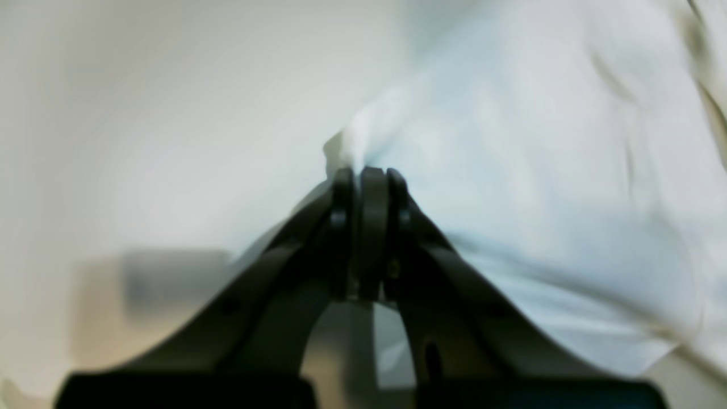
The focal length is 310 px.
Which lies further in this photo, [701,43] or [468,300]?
[701,43]

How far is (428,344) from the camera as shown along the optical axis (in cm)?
8.0

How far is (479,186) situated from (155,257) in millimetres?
125

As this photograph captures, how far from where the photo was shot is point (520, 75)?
138mm

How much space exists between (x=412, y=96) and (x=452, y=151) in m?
0.03

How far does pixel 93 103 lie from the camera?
0.341ft

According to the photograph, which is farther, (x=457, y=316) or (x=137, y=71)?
(x=137, y=71)

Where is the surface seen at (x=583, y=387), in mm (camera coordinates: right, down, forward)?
(28, 23, 39)

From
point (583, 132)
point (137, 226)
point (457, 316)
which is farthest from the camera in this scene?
point (583, 132)

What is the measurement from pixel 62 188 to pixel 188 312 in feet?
0.19

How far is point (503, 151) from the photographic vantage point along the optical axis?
0.442 feet

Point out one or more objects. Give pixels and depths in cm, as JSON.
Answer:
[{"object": "t-shirt", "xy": [539, 141], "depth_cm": 13.9}]

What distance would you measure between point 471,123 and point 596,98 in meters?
0.07

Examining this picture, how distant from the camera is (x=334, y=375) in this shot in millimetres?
115

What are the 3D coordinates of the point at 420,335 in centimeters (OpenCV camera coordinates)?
(1.4, 3.5, 8.5)

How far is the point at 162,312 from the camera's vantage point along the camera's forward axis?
0.345ft

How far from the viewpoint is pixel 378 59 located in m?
0.12

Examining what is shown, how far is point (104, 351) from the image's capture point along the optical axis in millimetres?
102
